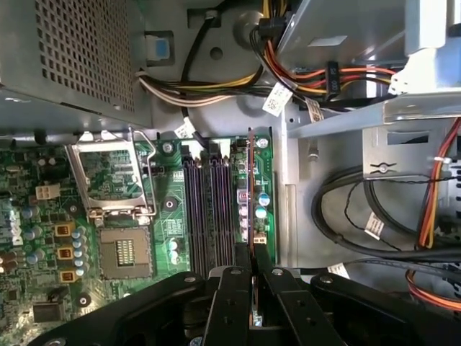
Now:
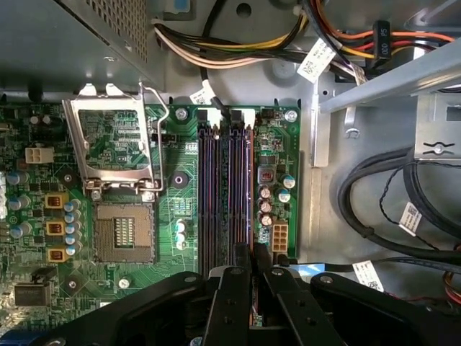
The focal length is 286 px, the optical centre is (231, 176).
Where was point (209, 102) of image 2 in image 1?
[191, 136]
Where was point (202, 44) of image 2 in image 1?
[181, 87]
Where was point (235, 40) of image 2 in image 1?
[210, 79]
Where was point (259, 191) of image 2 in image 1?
[239, 210]
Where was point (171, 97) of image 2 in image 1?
[158, 132]
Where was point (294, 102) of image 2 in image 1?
[265, 130]
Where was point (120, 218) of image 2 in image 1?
[121, 241]
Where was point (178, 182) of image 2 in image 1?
[169, 206]
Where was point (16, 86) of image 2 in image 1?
[24, 132]
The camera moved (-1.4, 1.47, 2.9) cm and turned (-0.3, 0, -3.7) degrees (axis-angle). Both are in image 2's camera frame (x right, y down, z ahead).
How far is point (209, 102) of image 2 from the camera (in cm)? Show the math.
In image 1: (191, 136)
Lens distortion: small
Corrected for the turn = (191, 136) rotated by (0.3, 0, 3.7) degrees = (194, 132)
Disparity in y = 132 − 102 = 30 px
Pixels from centre = 132 − 176 = -44 px
Depth = (focal length × move down − pixels from centre × move ahead) / disparity = (286 × 1.47 − (-44) × 2.9) / 30 = (420.42 − (-127.6)) / 30 = 548.02 / 30 = 18.3 cm
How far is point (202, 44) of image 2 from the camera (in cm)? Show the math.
In image 1: (181, 87)
Lens distortion: small
Corrected for the turn = (181, 87) rotated by (0.3, 0, 3.7) degrees = (187, 82)
Disparity in y = 82 − 44 = 38 px
Pixels from centre = 82 − 176 = -94 px
Depth = (focal length × move down − pixels from centre × move ahead) / disparity = (286 × 1.47 − (-94) × 2.9) / 38 = (420.42 − (-272.6)) / 38 = 693.02 / 38 = 18.2 cm
